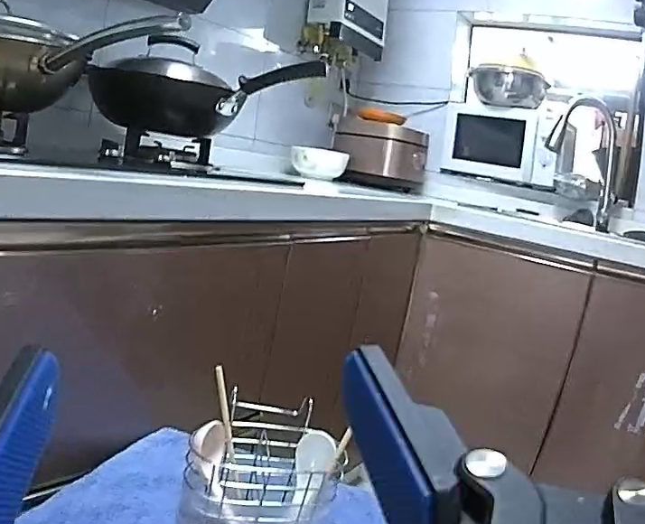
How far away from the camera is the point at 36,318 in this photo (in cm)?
51.7

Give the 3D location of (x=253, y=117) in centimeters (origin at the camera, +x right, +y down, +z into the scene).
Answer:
(-20.0, -42.8, 160.7)

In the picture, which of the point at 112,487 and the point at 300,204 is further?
the point at 300,204

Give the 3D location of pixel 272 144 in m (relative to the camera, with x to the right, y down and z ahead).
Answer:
(-0.153, -0.369, 1.711)

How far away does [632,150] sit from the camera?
1559 millimetres

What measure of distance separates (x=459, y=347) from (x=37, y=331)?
1073 mm

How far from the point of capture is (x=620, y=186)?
5.148 feet

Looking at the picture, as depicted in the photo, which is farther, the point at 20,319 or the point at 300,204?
the point at 300,204

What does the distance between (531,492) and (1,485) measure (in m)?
0.088

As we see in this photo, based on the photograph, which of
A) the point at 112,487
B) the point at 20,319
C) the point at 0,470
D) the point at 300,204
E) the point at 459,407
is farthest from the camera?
the point at 459,407

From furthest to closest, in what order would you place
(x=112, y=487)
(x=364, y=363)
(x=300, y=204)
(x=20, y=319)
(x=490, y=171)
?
1. (x=490, y=171)
2. (x=300, y=204)
3. (x=112, y=487)
4. (x=20, y=319)
5. (x=364, y=363)

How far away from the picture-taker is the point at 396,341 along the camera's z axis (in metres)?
1.420

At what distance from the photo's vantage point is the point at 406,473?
0.090 meters

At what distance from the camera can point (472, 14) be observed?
6.041 feet

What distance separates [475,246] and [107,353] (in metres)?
0.969

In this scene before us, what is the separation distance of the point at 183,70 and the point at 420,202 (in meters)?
0.655

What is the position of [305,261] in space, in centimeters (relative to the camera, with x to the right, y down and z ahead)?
(-2.8, -0.1, 94.1)

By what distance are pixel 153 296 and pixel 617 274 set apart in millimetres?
1022

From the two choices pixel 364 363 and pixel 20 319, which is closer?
pixel 364 363

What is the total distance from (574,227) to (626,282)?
337mm

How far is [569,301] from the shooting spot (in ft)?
3.987

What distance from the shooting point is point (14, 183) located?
1.489ft

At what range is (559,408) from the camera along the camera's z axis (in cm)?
123.1
